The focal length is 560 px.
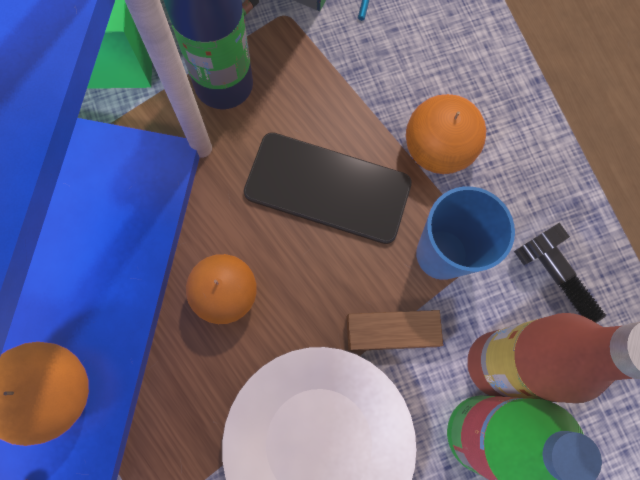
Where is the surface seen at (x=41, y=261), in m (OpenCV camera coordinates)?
(-0.249, 0.019, 0.502)

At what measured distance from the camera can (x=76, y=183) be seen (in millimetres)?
522

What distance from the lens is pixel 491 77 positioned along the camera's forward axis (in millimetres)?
587

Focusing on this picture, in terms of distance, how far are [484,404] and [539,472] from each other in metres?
0.091

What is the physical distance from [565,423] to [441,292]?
182mm

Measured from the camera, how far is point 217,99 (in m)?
0.546

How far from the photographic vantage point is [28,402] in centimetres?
40.6

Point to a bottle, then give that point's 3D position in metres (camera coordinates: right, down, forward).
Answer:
[555, 359], at (0.149, 0.076, 0.356)

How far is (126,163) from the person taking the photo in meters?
0.528

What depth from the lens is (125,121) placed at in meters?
0.558

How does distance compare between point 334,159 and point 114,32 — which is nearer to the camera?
point 114,32

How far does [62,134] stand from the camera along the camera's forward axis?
0.274 metres

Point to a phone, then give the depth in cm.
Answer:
[328, 188], 54.0 cm

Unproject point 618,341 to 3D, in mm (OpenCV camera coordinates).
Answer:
(159, 54, 299)

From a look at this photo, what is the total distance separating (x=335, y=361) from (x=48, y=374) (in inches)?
8.98

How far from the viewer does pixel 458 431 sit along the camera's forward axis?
46.3cm

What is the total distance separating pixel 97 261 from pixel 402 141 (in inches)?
12.28

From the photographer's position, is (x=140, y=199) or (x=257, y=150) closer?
(x=140, y=199)

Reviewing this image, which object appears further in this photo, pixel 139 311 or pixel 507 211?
pixel 139 311
